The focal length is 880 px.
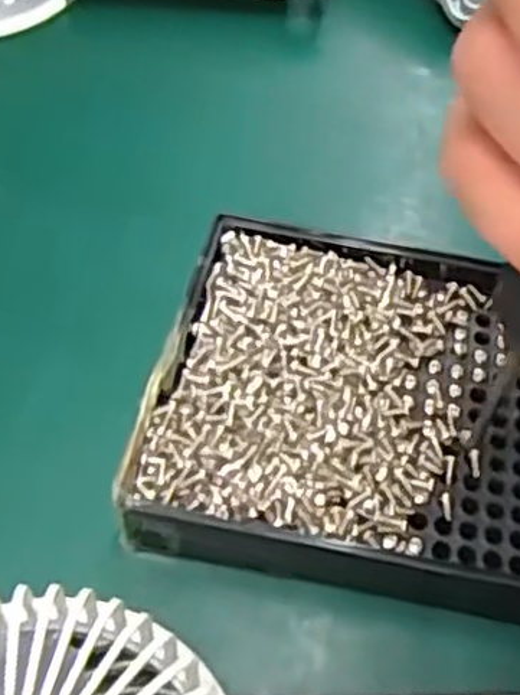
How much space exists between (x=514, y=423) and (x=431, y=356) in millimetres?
28

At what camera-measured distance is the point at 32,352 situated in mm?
288

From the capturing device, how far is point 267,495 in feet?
0.705

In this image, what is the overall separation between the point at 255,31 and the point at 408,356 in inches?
6.30

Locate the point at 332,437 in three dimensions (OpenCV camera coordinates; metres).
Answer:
(0.018, 0.021, 0.223)

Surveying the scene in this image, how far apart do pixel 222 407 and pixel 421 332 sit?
0.059m

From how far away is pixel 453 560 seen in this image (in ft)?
0.697

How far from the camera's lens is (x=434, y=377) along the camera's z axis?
0.237 metres

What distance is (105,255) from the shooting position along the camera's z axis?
0.293 m

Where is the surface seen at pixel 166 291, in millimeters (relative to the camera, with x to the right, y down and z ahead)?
(-30, -19, 292)

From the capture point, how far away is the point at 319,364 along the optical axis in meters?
0.233

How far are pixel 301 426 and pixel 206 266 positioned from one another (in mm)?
52

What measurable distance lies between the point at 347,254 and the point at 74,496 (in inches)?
4.13

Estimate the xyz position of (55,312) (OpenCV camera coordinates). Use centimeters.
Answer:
(-6.5, -1.2, 29.0)

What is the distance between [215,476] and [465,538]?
0.061 m

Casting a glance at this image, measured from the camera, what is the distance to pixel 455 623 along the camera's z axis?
0.726 feet

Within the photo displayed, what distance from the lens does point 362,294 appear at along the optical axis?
246mm

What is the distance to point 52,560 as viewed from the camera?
25.9 centimetres
